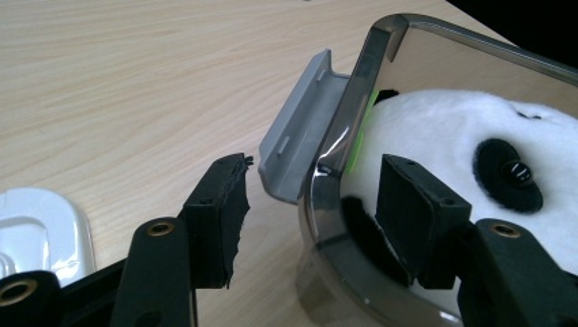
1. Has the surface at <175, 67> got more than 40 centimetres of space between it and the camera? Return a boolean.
False
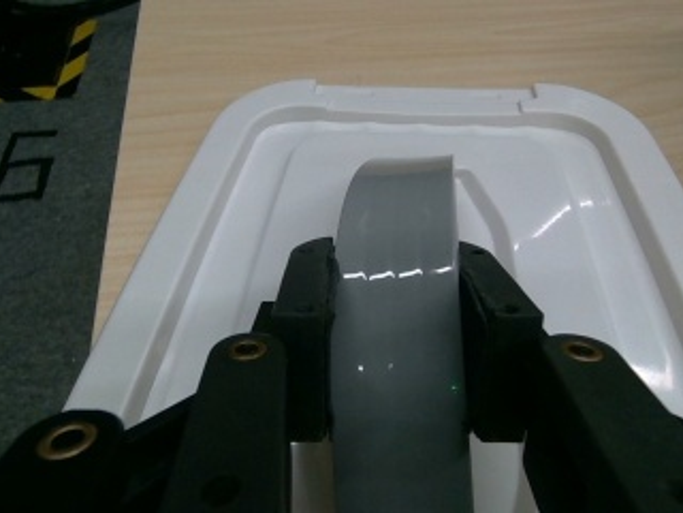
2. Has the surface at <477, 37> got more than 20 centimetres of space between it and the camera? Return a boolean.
True
